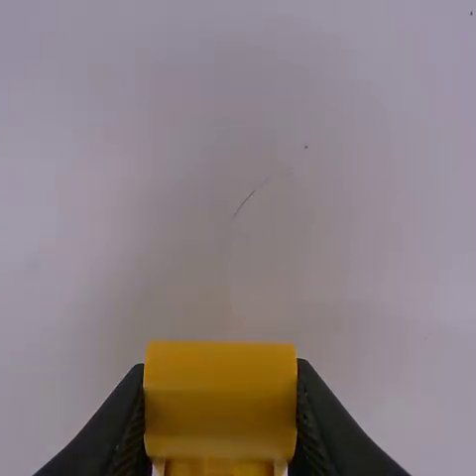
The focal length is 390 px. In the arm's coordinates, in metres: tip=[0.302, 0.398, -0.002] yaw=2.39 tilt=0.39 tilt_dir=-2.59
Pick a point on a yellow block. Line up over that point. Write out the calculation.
Yellow block: at (221, 400)
Going straight down, the gripper lands at: (218, 385)
Offset right in the image ≈ -0.001 m
Offset up in the image ≈ 0.004 m
Image right, in the arm's axes = (cos(yaw), sin(yaw)) = (cos(2.39), sin(2.39)) = (-0.731, 0.683)
Image up, in the arm's axes = (-sin(yaw), cos(yaw)) = (-0.683, -0.731)
Move = offset right · image right + offset up · image up = -0.001 · (-0.731, 0.683) + 0.004 · (-0.683, -0.731) = (-0.002, -0.004) m
Goal = tip + move = (0.302, 0.398) + (-0.002, -0.004) = (0.300, 0.394) m
Distance to move = √((-0.002)² + (-0.004)²) = 0.004 m
Lined up before moving (within 0.02 m)? 0.004 < 0.02, so yes
